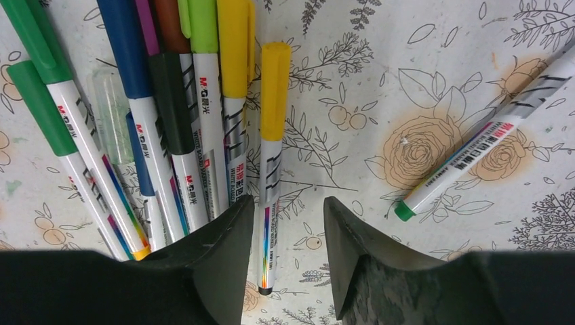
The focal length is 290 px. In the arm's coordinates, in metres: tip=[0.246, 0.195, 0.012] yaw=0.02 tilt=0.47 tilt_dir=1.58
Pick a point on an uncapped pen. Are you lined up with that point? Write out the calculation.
Uncapped pen: pixel (488, 135)
Where the gripper would land: (288, 192)
Error right in the image ~ 0.096 m
Error up in the image ~ 0.033 m
Image right, in the arm's axes = (cos(yaw), sin(yaw)) = (cos(0.02), sin(0.02)) = (1.000, 0.020)
Image up, in the arm's axes = (-sin(yaw), cos(yaw)) = (-0.020, 1.000)
Move = error right * image right + error up * image up = 0.096 * (1.000, 0.020) + 0.033 * (-0.020, 1.000) = (0.095, 0.035) m
Goal = tip + move = (0.246, 0.195) + (0.095, 0.035) = (0.341, 0.230) m
Distance to move = sqrt(0.095**2 + 0.035**2) = 0.101 m
Lined up (within 0.02 m)? 0.101 >= 0.02, so no
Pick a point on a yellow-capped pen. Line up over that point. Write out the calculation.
Yellow-capped pen: pixel (274, 81)
Where the gripper would land: (288, 192)
Error right in the image ~ -0.005 m
Error up in the image ~ 0.060 m
Image right, in the arm's axes = (cos(yaw), sin(yaw)) = (cos(0.02), sin(0.02)) = (1.000, 0.020)
Image up, in the arm's axes = (-sin(yaw), cos(yaw)) = (-0.020, 1.000)
Move = error right * image right + error up * image up = -0.005 * (1.000, 0.020) + 0.060 * (-0.020, 1.000) = (-0.006, 0.060) m
Goal = tip + move = (0.246, 0.195) + (-0.006, 0.060) = (0.240, 0.255) m
Distance to move = sqrt((-0.006)**2 + 0.060**2) = 0.060 m
Lined up before the move (within 0.02 m)? 0.060 >= 0.02, so no
